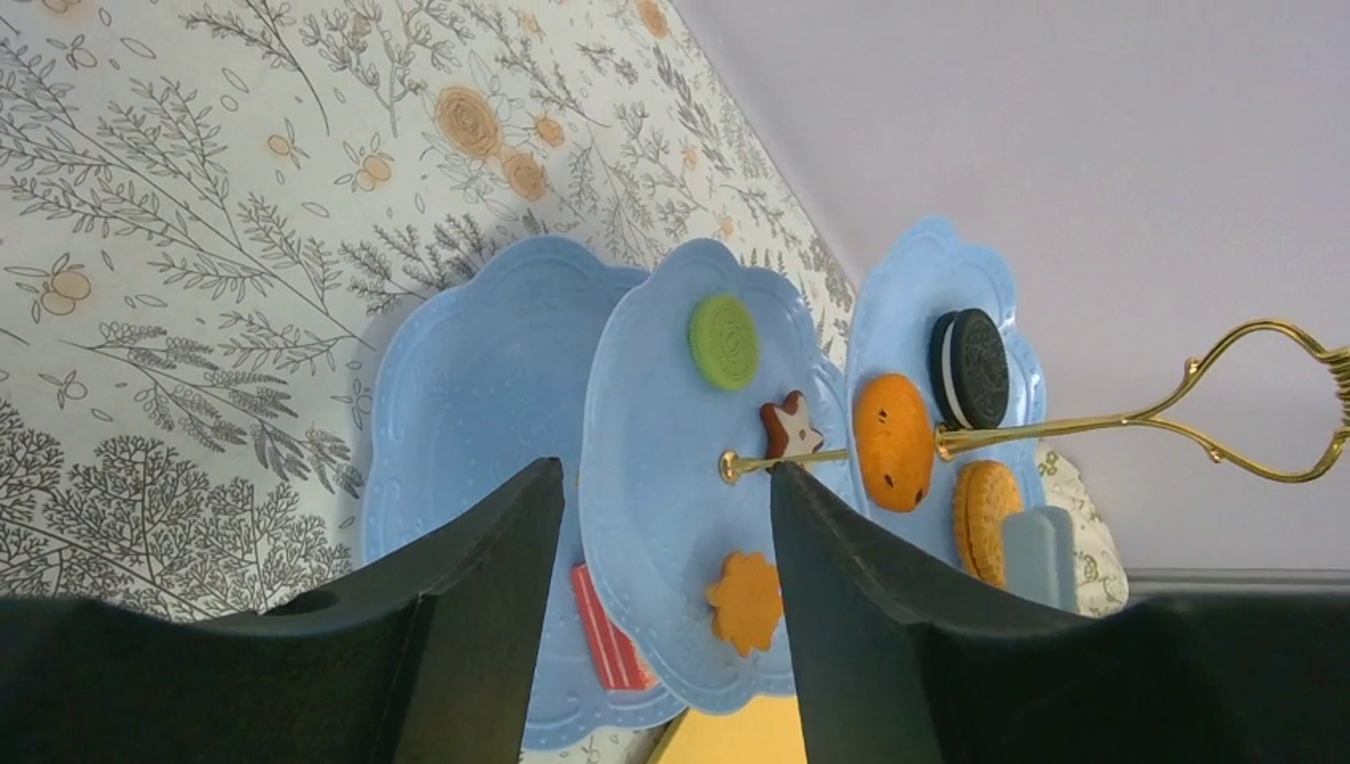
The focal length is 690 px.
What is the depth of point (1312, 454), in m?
0.65
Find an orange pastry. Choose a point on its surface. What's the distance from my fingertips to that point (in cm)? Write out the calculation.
Where the fingertips would meet: pixel (668, 475), depth ≈ 14.9 cm
Orange pastry: pixel (892, 428), depth ≈ 20.8 cm
Ahead = object depth - fingertip depth = 20.8 - 14.9 = 5.9 cm
Right of the fingertips ≈ 6.7 cm
Down from the fingertips ≈ -0.7 cm
Straight-line distance = √(ahead² + right² + down²) = √(5.9² + 6.7² + (-0.7)²) = 9.0 cm
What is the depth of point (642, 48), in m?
0.49
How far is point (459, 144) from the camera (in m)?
0.36
